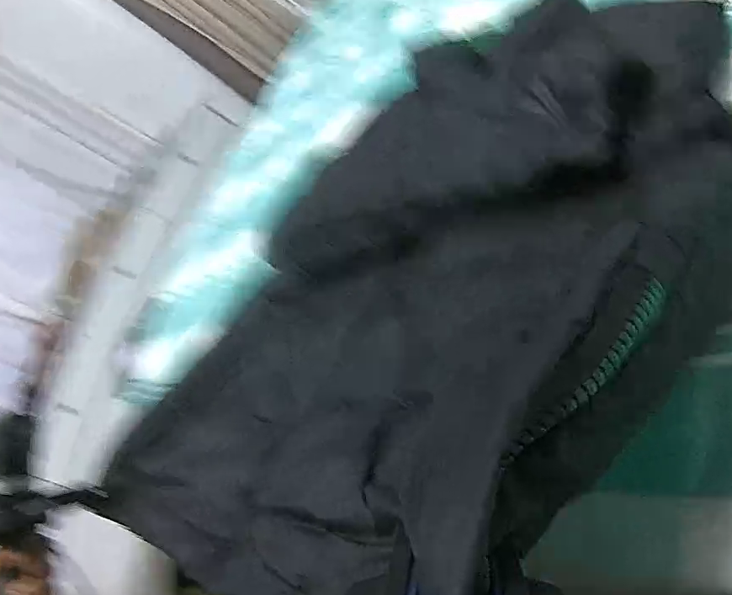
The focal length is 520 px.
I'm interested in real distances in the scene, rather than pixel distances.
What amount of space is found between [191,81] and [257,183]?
6.080ft

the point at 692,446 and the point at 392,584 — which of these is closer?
the point at 392,584

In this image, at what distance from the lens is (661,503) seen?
0.197 meters

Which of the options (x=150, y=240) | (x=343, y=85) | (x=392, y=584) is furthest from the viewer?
(x=150, y=240)

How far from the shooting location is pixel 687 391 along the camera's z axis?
0.712 ft

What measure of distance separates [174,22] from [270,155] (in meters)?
1.782

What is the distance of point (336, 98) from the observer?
870 mm

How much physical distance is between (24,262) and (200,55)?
1.369 meters

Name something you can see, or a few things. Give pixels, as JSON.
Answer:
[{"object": "zip", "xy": [623, 344]}]

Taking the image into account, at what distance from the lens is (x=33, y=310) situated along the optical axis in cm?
236.0

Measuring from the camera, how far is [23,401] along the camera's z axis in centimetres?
231.2

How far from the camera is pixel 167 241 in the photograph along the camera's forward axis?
2.198m

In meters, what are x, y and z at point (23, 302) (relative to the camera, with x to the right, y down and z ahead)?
(-1.832, -0.075, 2.331)

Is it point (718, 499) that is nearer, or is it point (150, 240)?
point (718, 499)

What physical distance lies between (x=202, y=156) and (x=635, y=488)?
95.91 inches

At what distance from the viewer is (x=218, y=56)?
2320mm

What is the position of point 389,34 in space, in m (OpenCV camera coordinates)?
(0.026, -0.501, 0.896)

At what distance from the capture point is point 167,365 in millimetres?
824
